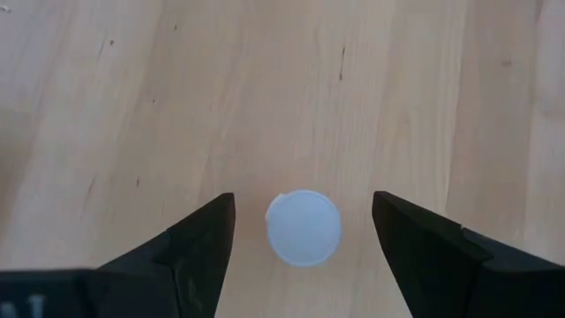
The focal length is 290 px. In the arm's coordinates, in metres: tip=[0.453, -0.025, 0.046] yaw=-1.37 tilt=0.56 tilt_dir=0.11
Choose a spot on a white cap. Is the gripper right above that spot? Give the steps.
White cap: pixel (303, 227)
Where the gripper would land: (311, 208)
Offset right in the image ≈ -0.003 m
Offset up in the image ≈ -0.006 m
Image right, in the arm's axes = (cos(yaw), sin(yaw)) = (cos(-1.37), sin(-1.37)) = (0.199, -0.980)
Image up, in the arm's axes = (-sin(yaw), cos(yaw)) = (0.980, 0.199)
Move = offset right · image right + offset up · image up = -0.003 · (0.199, -0.980) + (-0.006) · (0.980, 0.199) = (-0.006, 0.002) m
Goal = tip + move = (0.453, -0.025) + (-0.006, 0.002) = (0.447, -0.023) m
Length of the move = √((-0.006)² + 0.002²) = 0.006 m
Lined up (within 0.02 m)? 0.006 < 0.02, so yes
